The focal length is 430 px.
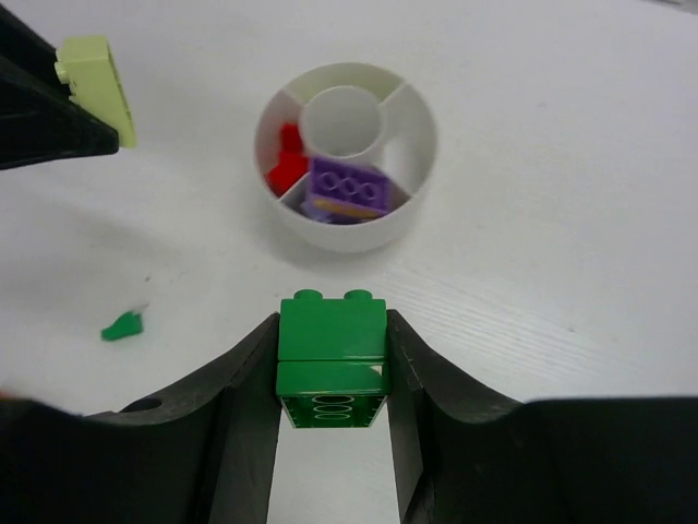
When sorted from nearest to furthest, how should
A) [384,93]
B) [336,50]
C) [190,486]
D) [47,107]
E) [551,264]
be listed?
[190,486]
[47,107]
[384,93]
[551,264]
[336,50]

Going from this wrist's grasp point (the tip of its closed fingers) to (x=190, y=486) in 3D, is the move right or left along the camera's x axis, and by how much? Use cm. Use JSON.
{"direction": "left", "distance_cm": 1.8}

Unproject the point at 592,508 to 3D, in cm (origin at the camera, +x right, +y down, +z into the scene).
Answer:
(1.6, 1.7, 2.9)

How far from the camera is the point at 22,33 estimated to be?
20.8 cm

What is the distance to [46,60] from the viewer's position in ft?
0.697

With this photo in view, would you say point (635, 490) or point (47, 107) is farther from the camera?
point (47, 107)

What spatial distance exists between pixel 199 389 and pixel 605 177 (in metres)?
0.454

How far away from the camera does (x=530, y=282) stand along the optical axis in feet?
1.305

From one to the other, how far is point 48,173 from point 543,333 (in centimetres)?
52.7

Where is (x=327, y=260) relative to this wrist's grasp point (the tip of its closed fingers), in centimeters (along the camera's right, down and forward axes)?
(-1.7, -2.4, 26.4)

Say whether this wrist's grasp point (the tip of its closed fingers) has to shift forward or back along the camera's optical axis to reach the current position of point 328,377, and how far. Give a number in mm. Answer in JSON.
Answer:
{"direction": "back", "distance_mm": 26}

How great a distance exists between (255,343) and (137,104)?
464 mm

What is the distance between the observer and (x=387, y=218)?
1.066ft

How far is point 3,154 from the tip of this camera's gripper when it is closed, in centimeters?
18.0

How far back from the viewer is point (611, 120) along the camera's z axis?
0.439 meters

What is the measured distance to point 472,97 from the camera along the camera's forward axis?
17.86 inches

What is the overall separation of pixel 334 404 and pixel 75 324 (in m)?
0.379

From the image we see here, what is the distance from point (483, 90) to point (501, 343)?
266mm

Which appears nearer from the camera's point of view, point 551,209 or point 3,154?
point 3,154

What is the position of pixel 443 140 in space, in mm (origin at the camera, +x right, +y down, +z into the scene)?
(95, -128, 442)

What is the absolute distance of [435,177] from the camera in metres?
0.432

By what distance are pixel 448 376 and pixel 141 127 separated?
1.586 feet

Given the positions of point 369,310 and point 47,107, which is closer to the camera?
point 369,310

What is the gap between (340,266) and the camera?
0.411 m

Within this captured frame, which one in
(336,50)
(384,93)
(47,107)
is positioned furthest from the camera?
(336,50)

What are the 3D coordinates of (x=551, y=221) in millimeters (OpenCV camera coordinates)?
(192, -42, 413)

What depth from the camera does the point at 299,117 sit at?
0.375m
